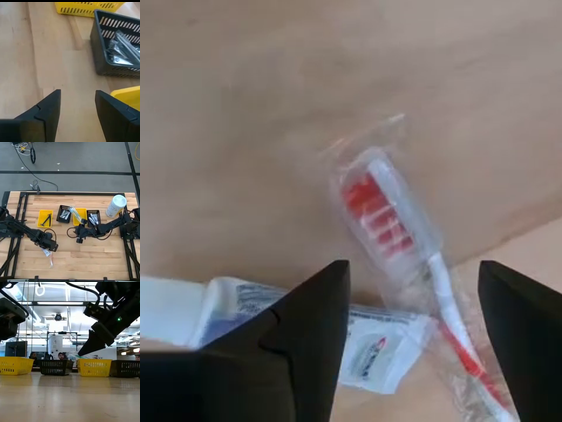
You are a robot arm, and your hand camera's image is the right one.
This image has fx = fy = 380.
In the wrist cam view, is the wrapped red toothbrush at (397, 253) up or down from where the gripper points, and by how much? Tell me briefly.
Target offset 0.2 cm up.

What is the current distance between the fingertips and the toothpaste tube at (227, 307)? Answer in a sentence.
It's 5.2 cm.

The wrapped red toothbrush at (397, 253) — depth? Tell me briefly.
Looks like 12.2 cm.

